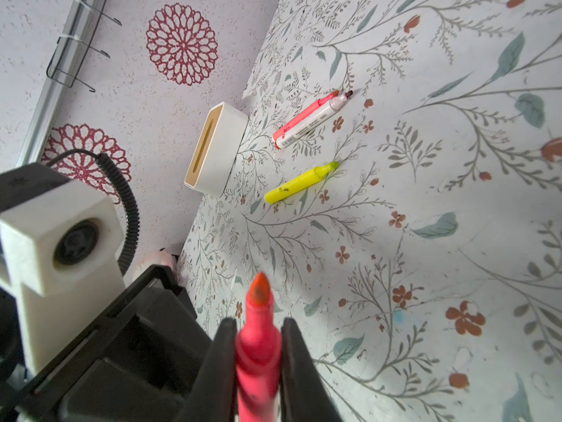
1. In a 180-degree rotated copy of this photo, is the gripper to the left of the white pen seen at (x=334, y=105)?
No
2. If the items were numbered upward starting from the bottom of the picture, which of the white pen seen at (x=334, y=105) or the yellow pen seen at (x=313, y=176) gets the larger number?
The white pen
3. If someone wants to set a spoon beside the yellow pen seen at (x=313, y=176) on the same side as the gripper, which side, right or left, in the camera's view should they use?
Left
